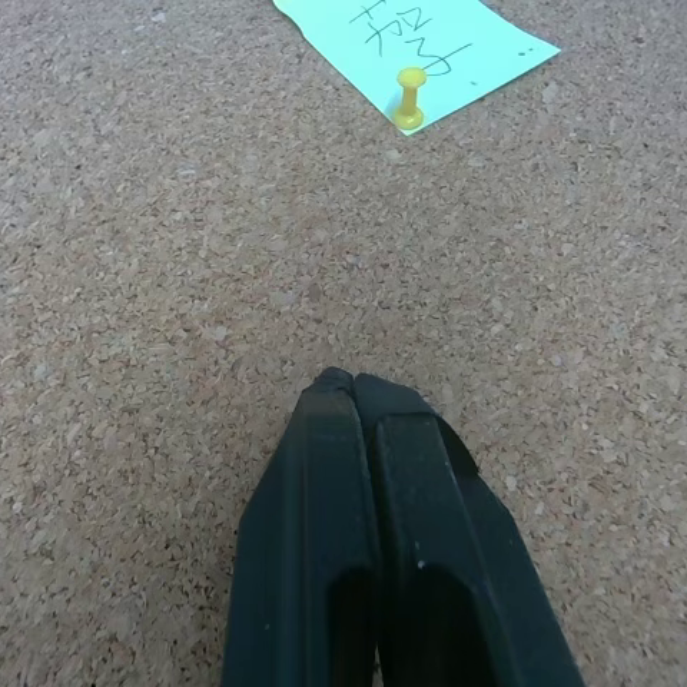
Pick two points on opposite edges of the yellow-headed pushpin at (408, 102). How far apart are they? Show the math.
Real size ≈ 1.4 cm
Edges: (407, 128), (411, 68)
Size in the image = sqrt((411 - 407)^2 + (128 - 68)^2) = 60 px
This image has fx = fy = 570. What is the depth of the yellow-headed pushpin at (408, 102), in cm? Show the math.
Distance from the camera = focal length * real size / size in the image = 570 * 1.4 / 60 = 13.3 cm
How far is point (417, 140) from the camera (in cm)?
14.1
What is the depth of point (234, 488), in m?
0.101
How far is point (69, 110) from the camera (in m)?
0.149
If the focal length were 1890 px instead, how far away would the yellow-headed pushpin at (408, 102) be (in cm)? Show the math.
Distance from the camera = focal length * real size / size in the image = 1890 * 1.4 / 60 = 44.1 cm
